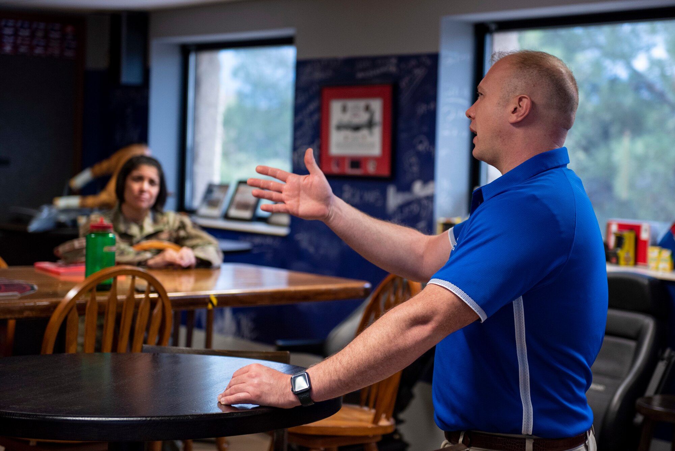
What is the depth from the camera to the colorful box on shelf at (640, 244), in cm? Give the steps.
Edge pixels: (636, 220), (636, 263)
Physical size across the line of sight ≈ 22.3 cm
Size in pixels = 263 - 220 = 43 px
Focal length ≈ 750 px
Distance from the camera = focal length × physical size / size in pixels = 750 × 22.3 / 43 = 389.0 cm
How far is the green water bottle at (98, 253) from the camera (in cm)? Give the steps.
Edge pixels: (101, 216), (99, 290)
Physical size across the line of sight ≈ 26.1 cm
Size in pixels = √((101 - 99)² + (290 - 216)²) = 74 px
Distance from the camera = focal length × physical size / size in pixels = 750 × 26.1 / 74 = 264.5 cm
